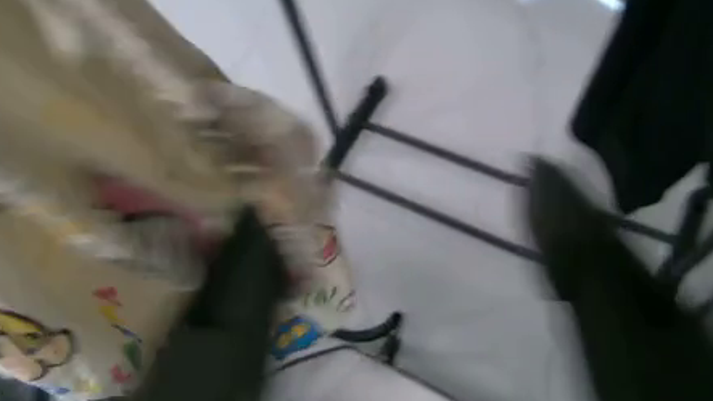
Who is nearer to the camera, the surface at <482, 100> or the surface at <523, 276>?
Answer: The surface at <523, 276>
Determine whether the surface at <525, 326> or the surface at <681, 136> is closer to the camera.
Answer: The surface at <681, 136>
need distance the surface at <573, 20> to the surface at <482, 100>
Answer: Approx. 32.3 cm
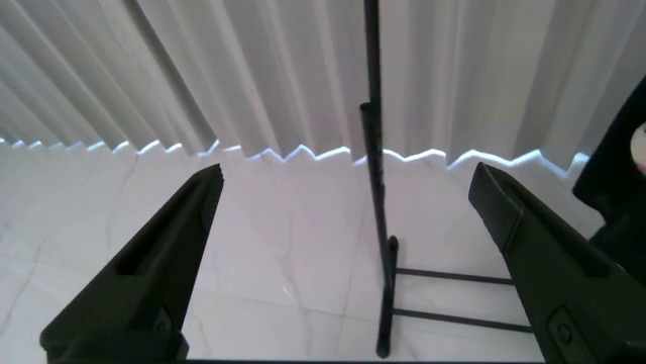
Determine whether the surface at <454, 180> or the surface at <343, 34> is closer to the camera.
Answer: The surface at <343, 34>
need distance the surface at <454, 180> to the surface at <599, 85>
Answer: Approx. 54.8 cm
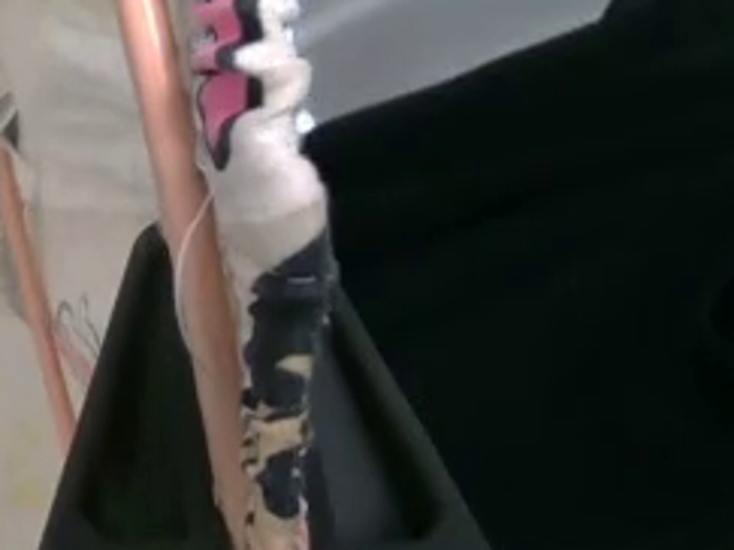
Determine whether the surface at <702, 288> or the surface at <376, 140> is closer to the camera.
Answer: The surface at <702, 288>
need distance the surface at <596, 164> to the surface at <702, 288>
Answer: Approx. 9.7 cm
